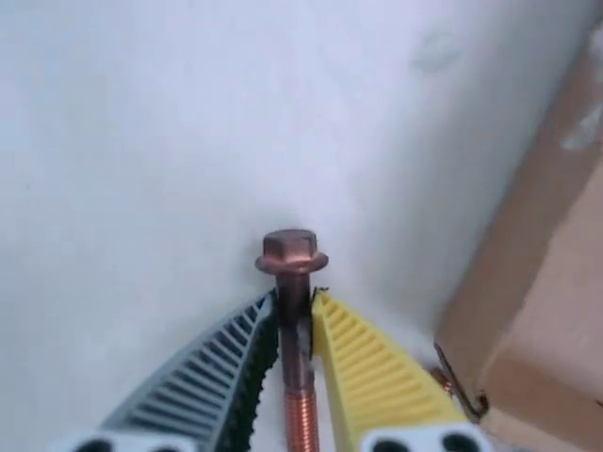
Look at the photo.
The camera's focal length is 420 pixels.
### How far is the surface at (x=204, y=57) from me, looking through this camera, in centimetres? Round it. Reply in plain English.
From the viewpoint of this photo, the surface at (x=204, y=57) is 12 cm away.

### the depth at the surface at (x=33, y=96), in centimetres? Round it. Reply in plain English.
The camera sees the surface at (x=33, y=96) at a depth of 13 cm.

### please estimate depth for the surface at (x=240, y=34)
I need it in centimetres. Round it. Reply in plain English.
The estimated depth of the surface at (x=240, y=34) from the camera is 12 cm.

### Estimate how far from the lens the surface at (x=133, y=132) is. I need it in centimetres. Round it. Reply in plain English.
The surface at (x=133, y=132) has a depth from the camera of 13 cm.

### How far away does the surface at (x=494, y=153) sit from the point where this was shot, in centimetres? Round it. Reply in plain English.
The picture puts the surface at (x=494, y=153) at a depth of 13 cm.

